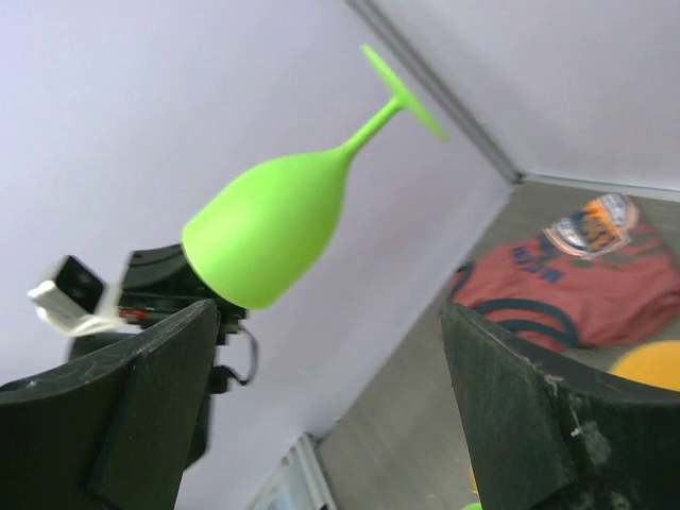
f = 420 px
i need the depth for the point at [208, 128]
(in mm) 685 millimetres
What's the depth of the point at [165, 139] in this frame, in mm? 670 millimetres
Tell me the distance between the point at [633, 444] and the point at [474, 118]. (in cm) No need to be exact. 85 centimetres
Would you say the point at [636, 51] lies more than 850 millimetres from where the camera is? Nope
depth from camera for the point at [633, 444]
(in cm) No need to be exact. 6 centimetres
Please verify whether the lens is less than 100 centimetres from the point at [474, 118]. Yep
